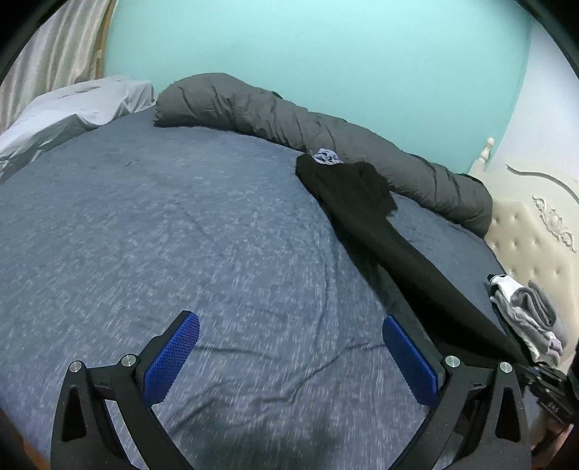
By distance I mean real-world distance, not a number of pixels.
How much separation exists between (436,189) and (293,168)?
708mm

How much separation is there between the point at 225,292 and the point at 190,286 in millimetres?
54

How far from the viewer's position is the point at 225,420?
0.576 feet

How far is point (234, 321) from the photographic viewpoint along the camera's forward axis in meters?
0.289

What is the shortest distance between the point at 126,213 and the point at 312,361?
41.8 centimetres

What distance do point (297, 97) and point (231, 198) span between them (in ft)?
2.938

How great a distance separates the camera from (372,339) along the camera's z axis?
0.325m

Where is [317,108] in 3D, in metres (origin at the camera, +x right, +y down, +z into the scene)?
(0.150, -0.753, 1.044)

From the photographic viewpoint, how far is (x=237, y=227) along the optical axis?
424mm

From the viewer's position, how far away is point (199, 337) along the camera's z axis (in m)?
0.248

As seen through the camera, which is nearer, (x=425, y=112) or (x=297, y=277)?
(x=297, y=277)

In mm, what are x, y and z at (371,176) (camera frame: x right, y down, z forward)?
(290, -244, 723)

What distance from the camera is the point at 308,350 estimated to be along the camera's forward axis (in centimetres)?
28.1

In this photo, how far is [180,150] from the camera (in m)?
0.600

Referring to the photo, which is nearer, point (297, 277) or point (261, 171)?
point (297, 277)

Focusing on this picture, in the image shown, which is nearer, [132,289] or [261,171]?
[132,289]

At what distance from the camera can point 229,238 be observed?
395mm

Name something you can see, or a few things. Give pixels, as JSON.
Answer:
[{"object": "black garment", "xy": [380, 231]}, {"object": "cream headboard", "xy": [535, 235]}]
